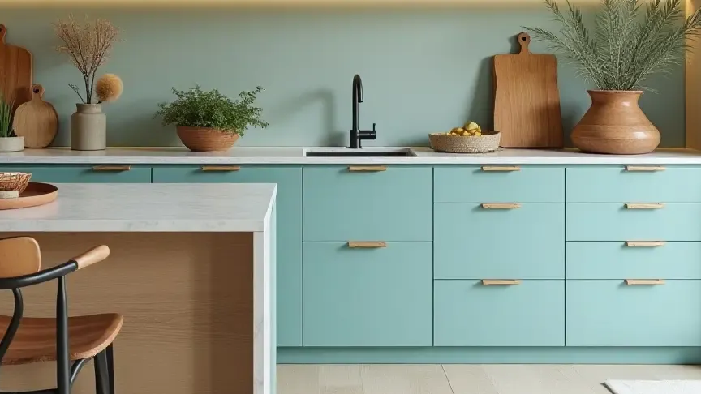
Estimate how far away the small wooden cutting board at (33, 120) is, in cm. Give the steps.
Edge pixels: (35, 84), (35, 148)
Actual size: about 30.8 cm
Size in the image = 148 - 84 = 64 px
Focal length: about 1000 px
Distance from the camera = focal length * actual size / size in the image = 1000 * 30.8 / 64 = 481.2 cm
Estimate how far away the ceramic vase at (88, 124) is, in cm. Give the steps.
Edge pixels: (87, 103), (87, 150)
Actual size: about 22.0 cm
Size in the image = 150 - 103 = 47 px
Distance from the camera = focal length * actual size / size in the image = 1000 * 22.0 / 47 = 468.1 cm
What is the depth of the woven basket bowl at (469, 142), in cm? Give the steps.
Edge pixels: (429, 143), (500, 140)
Actual size: about 31.3 cm
Size in the image = sqrt((500 - 429)^2 + (143 - 140)^2) = 71 px
Distance from the camera = focal length * actual size / size in the image = 1000 * 31.3 / 71 = 440.8 cm
